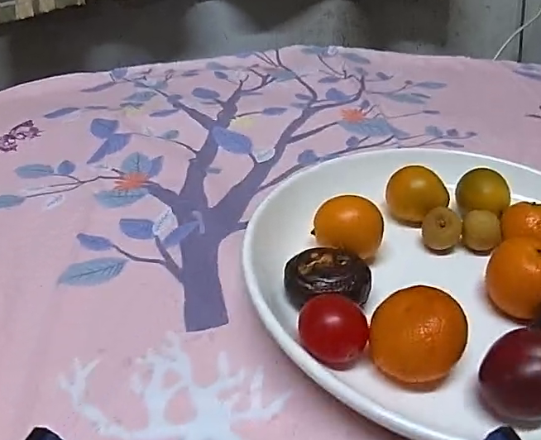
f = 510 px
How far is the spot at pixel (298, 422) from where the picture was taken? Measure in mm.

Approximately 204 millimeters.

Give me the range from the camera to the spot at pixel (260, 28). Measure in mm.

Roughly 1087 millimeters.

Pick the nearer of the spot at pixel (434, 124) and the spot at pixel (476, 203).

The nearer one is the spot at pixel (476, 203).

the spot at pixel (10, 427) or the spot at pixel (426, 162) nearer to camera

Closer: the spot at pixel (10, 427)

Guess how far the spot at pixel (418, 50) is from the lens. Measure in mm.

Somewhere near 1151 millimeters.

